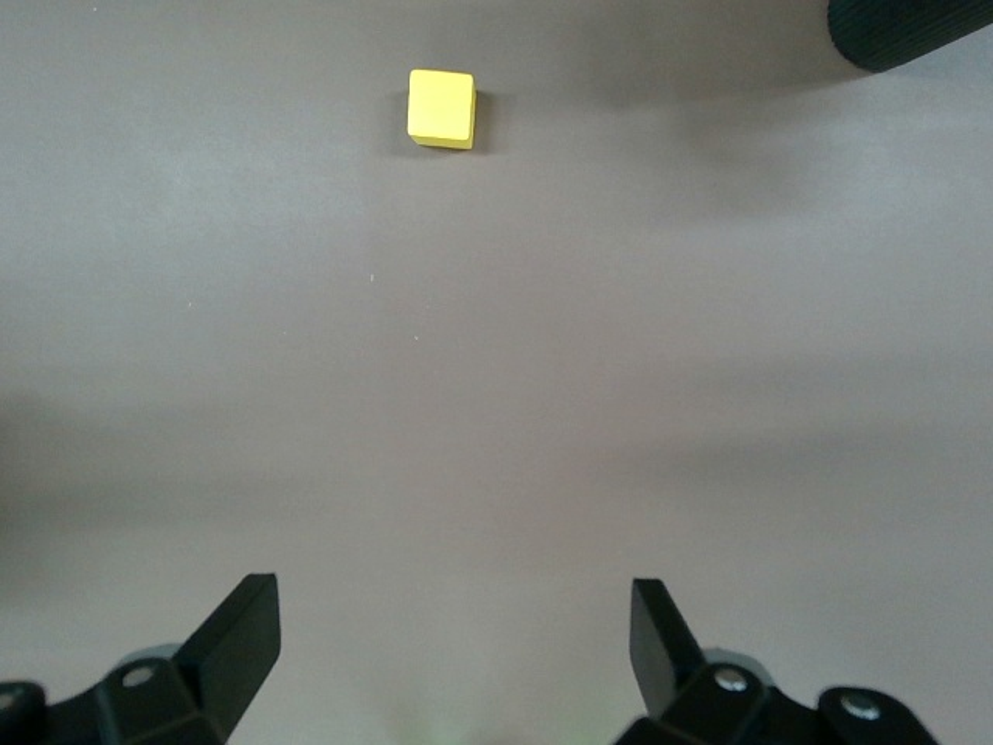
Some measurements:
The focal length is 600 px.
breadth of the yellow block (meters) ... 0.051
